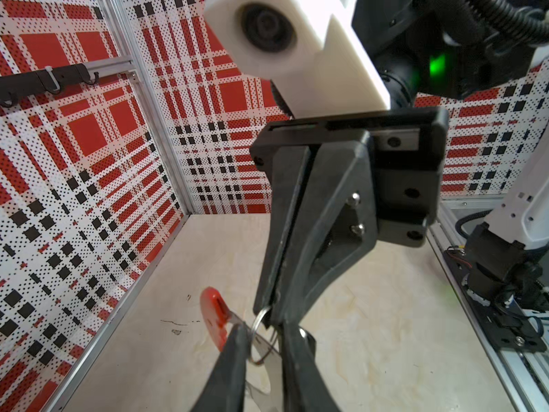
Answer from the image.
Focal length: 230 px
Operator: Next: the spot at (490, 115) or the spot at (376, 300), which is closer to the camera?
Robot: The spot at (376, 300).
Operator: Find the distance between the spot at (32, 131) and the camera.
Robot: 39.4 cm.
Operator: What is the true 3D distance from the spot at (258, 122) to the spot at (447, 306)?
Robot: 58.1 cm.
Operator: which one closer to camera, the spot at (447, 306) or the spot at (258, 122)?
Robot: The spot at (447, 306).
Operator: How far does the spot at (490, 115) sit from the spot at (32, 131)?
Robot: 96.8 cm.
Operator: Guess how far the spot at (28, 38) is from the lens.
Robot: 38.2 cm.
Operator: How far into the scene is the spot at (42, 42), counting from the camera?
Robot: 40.3 cm.
